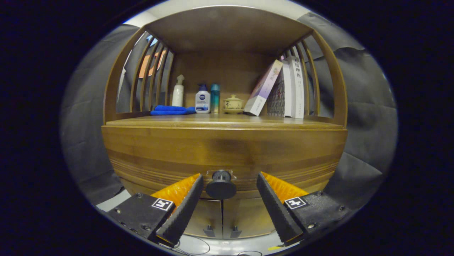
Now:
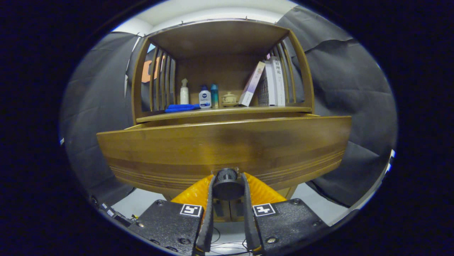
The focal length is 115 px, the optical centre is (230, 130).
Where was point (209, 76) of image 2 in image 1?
[210, 74]
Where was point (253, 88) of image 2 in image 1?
[267, 92]
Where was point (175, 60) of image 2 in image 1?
[173, 53]
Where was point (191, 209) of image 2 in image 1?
on the gripper
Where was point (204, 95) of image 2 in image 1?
[202, 96]
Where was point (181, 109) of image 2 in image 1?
[170, 112]
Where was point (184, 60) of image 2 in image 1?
[184, 53]
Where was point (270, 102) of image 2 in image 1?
[286, 112]
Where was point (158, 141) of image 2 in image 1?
moved
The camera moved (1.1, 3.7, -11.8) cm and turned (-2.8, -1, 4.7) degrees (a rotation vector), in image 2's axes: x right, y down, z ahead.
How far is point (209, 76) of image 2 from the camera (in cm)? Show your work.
Same point in image 1: (210, 74)
Lens distortion: too large to triangulate
Depth by eye ~ 55.9 cm
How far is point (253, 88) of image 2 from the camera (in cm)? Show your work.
Same point in image 1: (267, 92)
Lens distortion: too large to triangulate
Depth by eye ~ 42.3 cm
